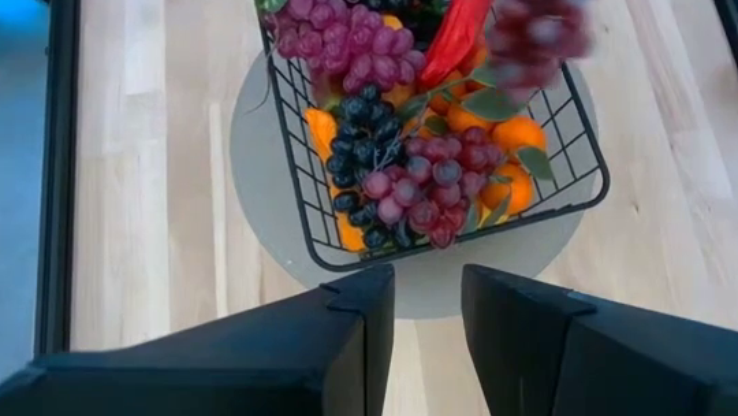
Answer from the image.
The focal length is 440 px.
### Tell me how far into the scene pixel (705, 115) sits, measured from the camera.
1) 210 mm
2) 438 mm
2

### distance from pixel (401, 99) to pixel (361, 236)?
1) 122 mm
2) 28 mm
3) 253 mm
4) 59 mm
1

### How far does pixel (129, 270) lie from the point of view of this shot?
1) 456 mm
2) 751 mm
1

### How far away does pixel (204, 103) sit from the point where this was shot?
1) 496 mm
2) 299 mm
1

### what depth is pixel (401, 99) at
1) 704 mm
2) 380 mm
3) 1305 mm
2

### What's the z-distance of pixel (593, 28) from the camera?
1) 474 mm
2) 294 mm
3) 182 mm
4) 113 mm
1

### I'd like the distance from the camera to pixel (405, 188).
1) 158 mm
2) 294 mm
2

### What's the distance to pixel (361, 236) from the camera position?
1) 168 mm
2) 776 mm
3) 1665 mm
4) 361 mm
4

